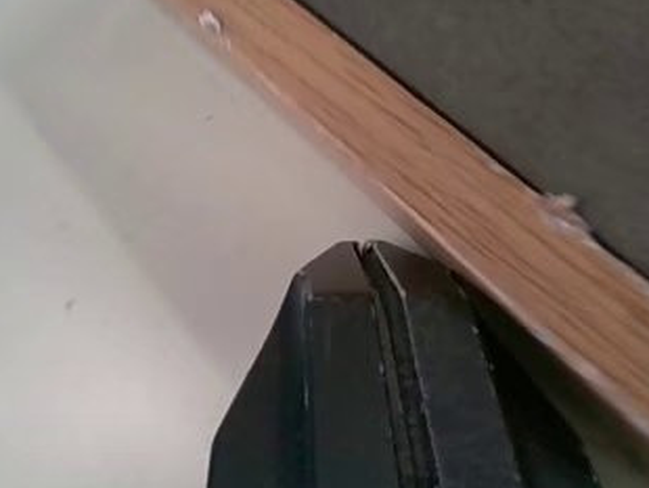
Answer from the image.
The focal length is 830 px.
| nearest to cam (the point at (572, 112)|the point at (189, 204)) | the point at (572, 112) |
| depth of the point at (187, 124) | 11.5cm |
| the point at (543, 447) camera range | 6.6cm |
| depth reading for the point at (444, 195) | 7.7cm |
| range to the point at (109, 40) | 12.8cm |
